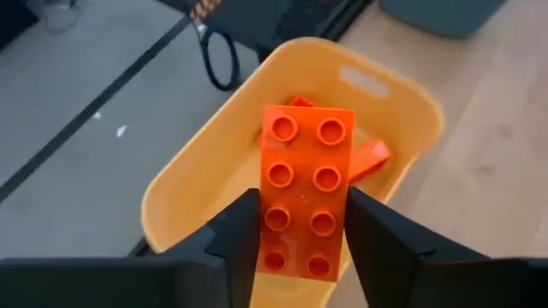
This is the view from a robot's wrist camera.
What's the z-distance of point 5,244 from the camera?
1.11 m.
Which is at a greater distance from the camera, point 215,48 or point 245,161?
Point 215,48.
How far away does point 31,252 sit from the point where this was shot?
1.09 m.
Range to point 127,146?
1.25 m.
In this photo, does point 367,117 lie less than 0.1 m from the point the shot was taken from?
No.
